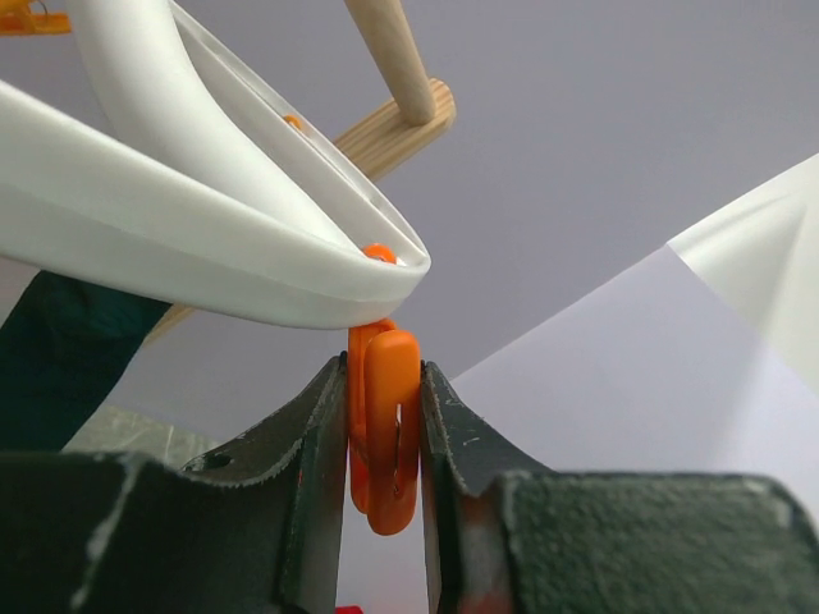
(1) Give the straight-line distance between the orange clip at column 385, row 352 and the tool tip. Measure in inches. Digits only.
Solution: 0.9
